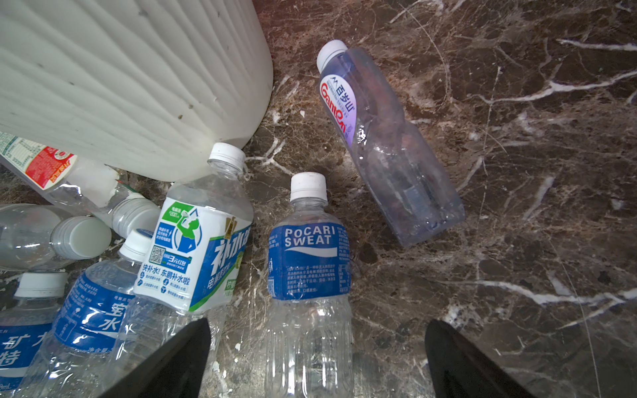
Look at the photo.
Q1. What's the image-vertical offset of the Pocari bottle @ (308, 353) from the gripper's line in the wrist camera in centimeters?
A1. down by 5.3 cm

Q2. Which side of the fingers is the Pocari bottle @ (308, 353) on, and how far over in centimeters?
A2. left by 0.3 cm

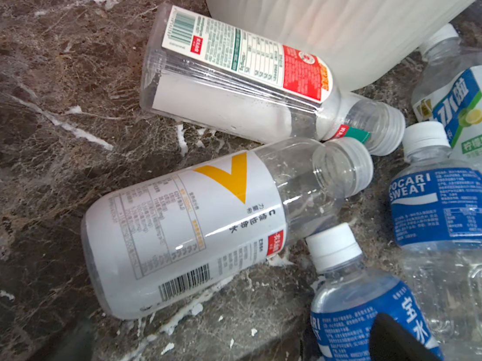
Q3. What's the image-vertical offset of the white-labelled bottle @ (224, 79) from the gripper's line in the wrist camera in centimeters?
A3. up by 4.8 cm

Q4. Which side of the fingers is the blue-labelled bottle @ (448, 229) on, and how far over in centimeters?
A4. right by 14.5 cm

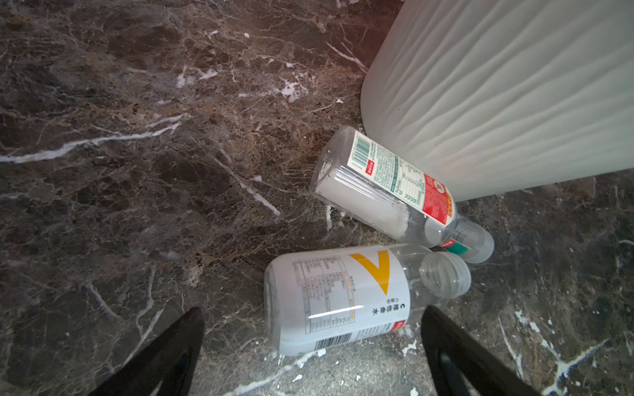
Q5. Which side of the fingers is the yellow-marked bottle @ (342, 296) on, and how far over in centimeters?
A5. right by 2.3 cm

